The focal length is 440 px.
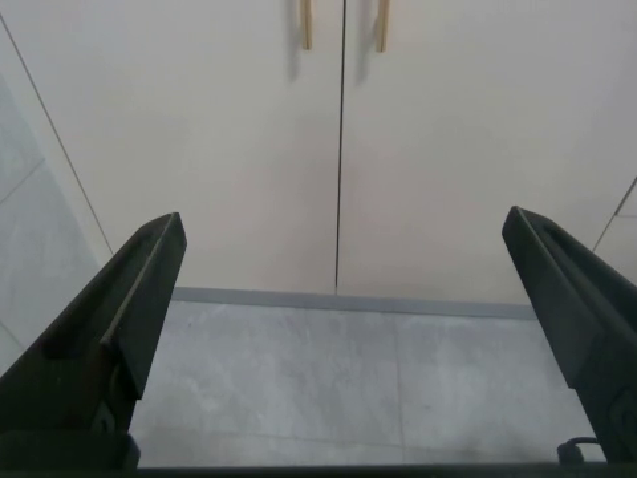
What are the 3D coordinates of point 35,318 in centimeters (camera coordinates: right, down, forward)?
(-40.8, 11.4, 60.8)

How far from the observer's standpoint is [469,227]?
0.689 m

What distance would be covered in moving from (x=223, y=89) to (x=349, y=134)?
17.3cm

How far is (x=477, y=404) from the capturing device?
2.610ft

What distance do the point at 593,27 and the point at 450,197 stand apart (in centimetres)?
26.7

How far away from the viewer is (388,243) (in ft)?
2.371

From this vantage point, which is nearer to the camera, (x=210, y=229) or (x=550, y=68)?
(x=550, y=68)

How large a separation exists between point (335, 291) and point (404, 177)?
0.949ft

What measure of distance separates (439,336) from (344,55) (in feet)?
1.987

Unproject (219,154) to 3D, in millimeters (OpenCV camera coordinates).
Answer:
(-139, -120, 608)

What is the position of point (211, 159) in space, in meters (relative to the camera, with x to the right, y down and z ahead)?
(-0.152, -0.113, 0.614)

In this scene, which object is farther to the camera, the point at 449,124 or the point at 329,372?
the point at 329,372

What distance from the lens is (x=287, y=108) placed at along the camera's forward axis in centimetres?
55.5

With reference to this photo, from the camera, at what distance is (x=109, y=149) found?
60.6cm

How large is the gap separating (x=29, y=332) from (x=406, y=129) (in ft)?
1.955

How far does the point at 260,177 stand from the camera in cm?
63.4

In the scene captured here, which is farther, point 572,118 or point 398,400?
point 398,400

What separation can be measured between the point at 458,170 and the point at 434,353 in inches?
16.33

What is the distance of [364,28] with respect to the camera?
1.583 feet

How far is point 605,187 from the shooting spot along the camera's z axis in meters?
0.618

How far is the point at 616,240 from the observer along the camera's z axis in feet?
2.270
